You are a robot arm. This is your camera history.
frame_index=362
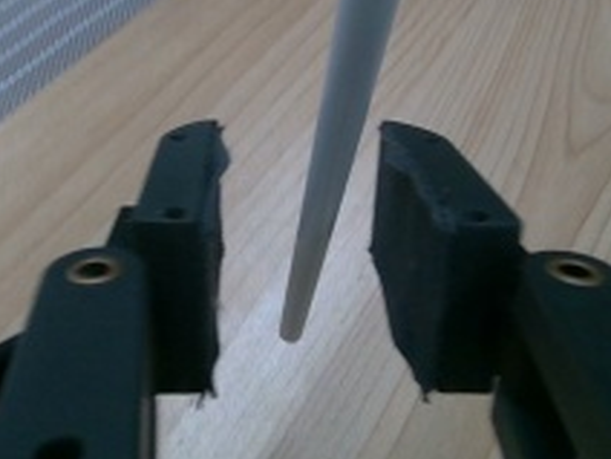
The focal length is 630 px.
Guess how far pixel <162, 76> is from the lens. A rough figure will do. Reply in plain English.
That's 0.22 metres.
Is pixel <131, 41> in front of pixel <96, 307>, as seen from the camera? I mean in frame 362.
No.
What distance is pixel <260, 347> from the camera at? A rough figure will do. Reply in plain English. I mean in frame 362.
Around 0.16 metres.
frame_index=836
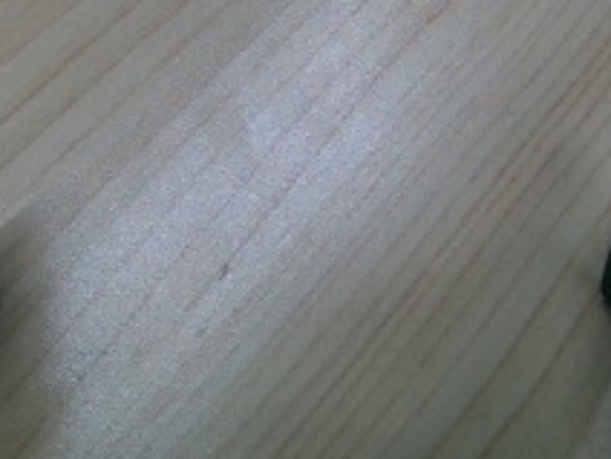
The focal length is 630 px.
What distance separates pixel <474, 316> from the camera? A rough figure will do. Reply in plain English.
0.10 metres or so.
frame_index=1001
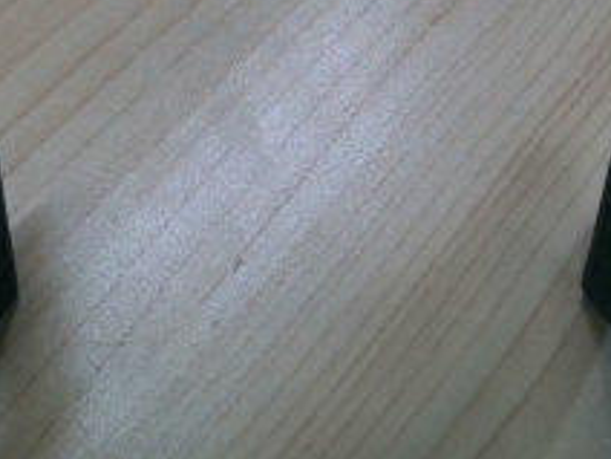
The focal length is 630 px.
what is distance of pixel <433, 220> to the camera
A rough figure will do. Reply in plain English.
0.11 metres.
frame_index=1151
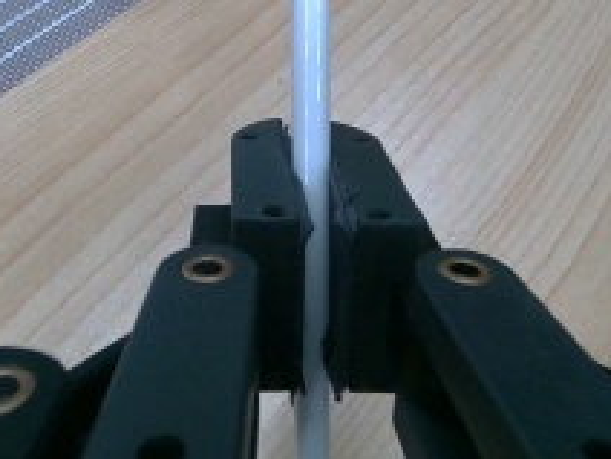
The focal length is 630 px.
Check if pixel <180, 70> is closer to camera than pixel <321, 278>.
No.
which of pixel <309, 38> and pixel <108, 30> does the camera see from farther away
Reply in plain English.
Pixel <108, 30>, by depth.
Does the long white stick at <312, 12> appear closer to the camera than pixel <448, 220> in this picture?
Yes.
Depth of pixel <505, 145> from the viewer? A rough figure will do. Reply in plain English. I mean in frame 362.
I'd estimate 0.21 metres.
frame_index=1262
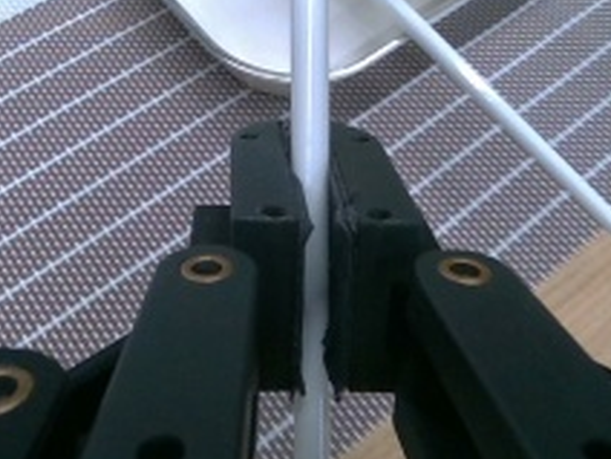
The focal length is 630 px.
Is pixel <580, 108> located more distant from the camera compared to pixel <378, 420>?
Yes.
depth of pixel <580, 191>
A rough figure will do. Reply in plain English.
Pixel <580, 191> sits about 0.15 metres away.
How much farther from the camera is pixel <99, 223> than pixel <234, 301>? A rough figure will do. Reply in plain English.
Roughly 0.09 metres.
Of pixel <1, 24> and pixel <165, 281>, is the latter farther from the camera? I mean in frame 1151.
No.
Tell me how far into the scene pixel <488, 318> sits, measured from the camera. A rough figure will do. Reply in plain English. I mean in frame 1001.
About 0.10 metres from the camera.
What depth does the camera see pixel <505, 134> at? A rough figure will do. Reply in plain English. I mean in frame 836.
Pixel <505, 134> sits about 0.11 metres away.
